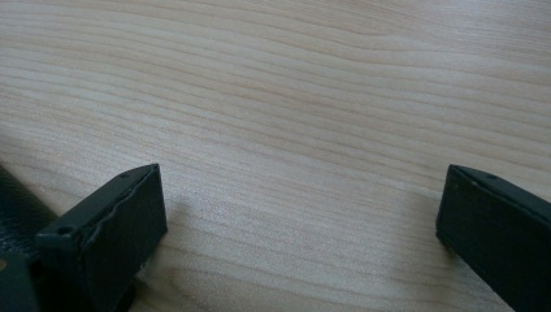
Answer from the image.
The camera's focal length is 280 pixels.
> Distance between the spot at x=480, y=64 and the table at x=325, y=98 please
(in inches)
Straight line: 2.9 inches.
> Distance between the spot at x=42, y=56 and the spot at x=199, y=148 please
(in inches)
Straight line: 3.7 inches.
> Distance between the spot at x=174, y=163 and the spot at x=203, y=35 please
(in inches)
Straight line: 2.7 inches.
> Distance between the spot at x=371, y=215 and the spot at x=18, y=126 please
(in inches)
Straight line: 5.6 inches.
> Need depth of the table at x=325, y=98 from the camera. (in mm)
Somewhere near 120 millimeters.
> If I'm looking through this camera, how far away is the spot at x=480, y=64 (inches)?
It's roughly 5.0 inches from the lens.
